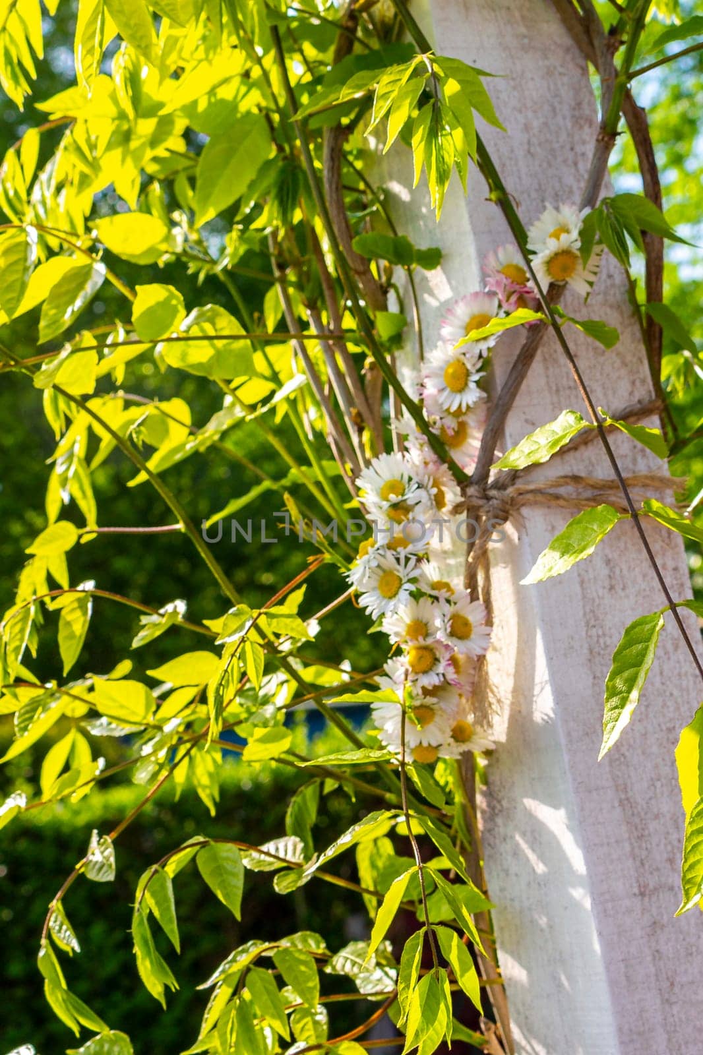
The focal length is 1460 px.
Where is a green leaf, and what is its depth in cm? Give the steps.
Position in the image: (628, 675)
Opposite edges: (599, 759), (655, 612)
Size in the image = sqrt((655 - 599)^2 + (759 - 612)^2) = 157 px
True size ≈ 4.1 cm
Distance = focal length * true size / size in the image = 1460 * 4.1 / 157 = 38.1 cm
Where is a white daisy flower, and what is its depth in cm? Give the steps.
Position in the image: (415, 726)
Opposite edges: (374, 721), (451, 729)
Size in the image = sqrt((451 - 374)^2 + (729 - 721)^2) = 77 px
True size ≈ 2.5 cm
Distance = focal length * true size / size in the image = 1460 * 2.5 / 77 = 47.4 cm
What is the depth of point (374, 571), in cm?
47.7
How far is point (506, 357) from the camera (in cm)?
48.4
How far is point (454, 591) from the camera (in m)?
0.487
